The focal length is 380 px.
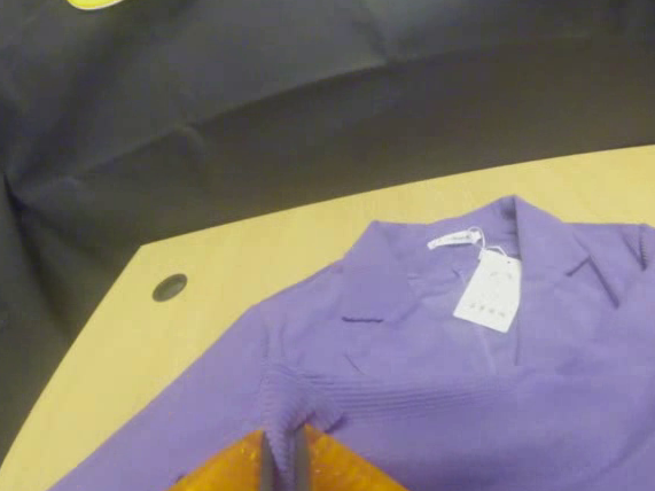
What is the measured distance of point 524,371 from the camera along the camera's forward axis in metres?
0.195

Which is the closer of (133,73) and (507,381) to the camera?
(507,381)

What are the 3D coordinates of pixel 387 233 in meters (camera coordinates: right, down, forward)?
(0.062, -0.014, 0.377)

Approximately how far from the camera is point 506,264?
0.291 meters

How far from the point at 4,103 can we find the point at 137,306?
584 mm

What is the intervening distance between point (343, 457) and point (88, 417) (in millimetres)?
319

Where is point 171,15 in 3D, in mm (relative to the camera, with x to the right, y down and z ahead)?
(-202, -374, 387)

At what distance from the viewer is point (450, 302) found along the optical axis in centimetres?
27.8

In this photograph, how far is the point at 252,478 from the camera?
0.309 ft

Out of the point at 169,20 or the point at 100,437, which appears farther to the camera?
the point at 169,20

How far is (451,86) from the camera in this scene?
405 millimetres

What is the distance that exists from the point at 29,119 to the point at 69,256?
34.9cm

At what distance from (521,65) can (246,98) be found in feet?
1.211

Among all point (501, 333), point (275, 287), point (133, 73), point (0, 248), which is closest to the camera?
point (501, 333)

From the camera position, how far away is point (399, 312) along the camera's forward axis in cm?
28.1

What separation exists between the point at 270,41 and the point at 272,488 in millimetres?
501

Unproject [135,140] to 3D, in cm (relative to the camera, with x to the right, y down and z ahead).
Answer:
(-30.1, -19.8, 51.2)

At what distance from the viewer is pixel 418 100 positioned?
1.393 ft

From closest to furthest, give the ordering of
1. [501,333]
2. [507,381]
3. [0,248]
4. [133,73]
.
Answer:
[507,381]
[501,333]
[133,73]
[0,248]

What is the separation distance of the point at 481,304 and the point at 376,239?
140 mm

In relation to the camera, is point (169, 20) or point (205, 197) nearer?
point (169, 20)

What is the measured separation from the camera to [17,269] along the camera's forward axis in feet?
2.071

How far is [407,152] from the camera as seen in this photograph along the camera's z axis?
0.471m
